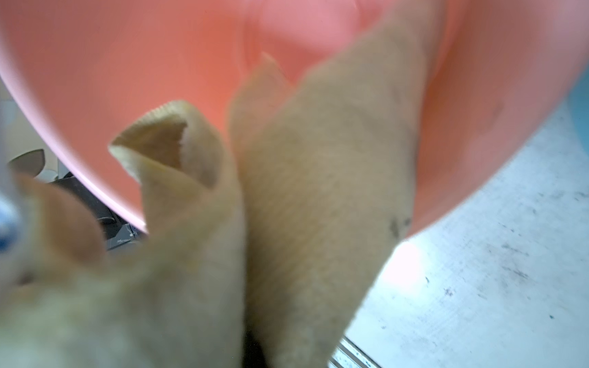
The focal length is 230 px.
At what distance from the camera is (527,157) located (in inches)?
7.95

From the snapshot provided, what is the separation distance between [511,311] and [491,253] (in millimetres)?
59

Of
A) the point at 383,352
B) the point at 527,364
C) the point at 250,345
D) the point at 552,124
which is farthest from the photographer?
the point at 383,352

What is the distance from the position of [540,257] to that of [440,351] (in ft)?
0.456

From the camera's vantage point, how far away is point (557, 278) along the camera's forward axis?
21.0cm

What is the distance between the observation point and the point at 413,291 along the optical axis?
10.32 inches

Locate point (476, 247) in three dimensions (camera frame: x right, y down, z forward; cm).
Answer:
(17.8, 5.8, 22.9)

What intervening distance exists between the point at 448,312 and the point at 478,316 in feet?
0.087

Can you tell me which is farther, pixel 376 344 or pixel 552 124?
pixel 376 344

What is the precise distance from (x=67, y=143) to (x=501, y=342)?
0.391 m

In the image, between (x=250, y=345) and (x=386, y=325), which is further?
(x=386, y=325)

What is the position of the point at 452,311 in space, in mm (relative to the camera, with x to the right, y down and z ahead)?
(170, 128, 250)

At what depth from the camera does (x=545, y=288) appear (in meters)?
0.215

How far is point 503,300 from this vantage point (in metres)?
0.229

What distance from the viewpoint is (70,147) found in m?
0.118

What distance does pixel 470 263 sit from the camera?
9.21 inches

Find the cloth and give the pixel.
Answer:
(311, 199)

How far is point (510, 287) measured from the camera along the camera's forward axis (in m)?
0.225
